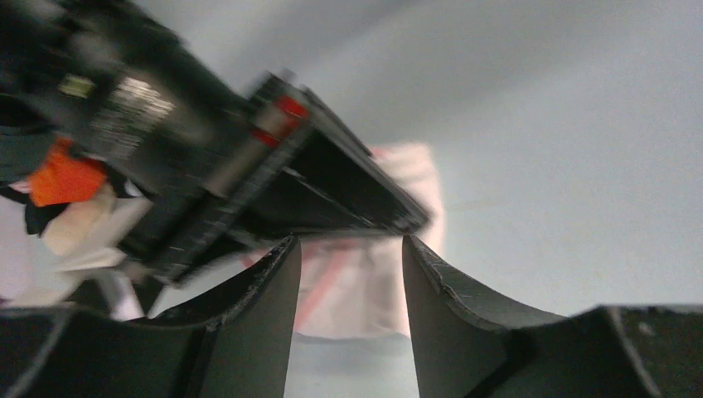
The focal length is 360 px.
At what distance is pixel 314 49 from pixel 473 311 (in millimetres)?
207

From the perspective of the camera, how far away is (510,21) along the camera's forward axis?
171mm

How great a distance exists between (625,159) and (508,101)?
55 millimetres

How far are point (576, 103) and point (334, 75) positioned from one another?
0.440 feet

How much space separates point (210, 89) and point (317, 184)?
0.055m

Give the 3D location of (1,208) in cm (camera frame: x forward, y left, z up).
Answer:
(46.2, 46.0, -1.2)

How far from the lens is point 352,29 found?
0.713ft

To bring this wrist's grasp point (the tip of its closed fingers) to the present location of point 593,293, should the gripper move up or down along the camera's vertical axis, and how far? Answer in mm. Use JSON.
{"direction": "down", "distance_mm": 22}

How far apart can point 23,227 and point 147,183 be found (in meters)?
0.504

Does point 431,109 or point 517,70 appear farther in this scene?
point 431,109

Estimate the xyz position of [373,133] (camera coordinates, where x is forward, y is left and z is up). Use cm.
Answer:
(20.9, -1.1, 3.8)

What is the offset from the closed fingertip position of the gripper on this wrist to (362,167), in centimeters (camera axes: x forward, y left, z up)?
(0.2, -0.5, 3.3)

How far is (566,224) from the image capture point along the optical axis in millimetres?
158

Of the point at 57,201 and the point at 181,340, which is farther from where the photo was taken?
the point at 57,201

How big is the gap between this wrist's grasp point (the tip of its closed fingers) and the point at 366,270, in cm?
6.0

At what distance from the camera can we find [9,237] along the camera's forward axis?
1.519ft

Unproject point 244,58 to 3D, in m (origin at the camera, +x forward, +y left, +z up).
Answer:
(0.265, 0.081, 0.105)

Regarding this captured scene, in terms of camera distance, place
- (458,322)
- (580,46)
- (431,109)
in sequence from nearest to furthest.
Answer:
(458,322)
(580,46)
(431,109)

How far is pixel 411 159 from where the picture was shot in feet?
0.626

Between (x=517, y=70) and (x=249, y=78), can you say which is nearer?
(x=517, y=70)

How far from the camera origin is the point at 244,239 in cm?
15.6

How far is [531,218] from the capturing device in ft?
0.543

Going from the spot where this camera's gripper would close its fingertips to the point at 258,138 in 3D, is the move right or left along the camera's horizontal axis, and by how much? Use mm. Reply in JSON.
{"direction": "left", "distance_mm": 32}

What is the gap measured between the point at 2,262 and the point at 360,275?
516 mm

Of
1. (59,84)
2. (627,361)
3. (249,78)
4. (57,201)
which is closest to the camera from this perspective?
(627,361)

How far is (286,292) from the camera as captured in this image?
0.117 m

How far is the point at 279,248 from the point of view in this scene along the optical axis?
12.6 cm
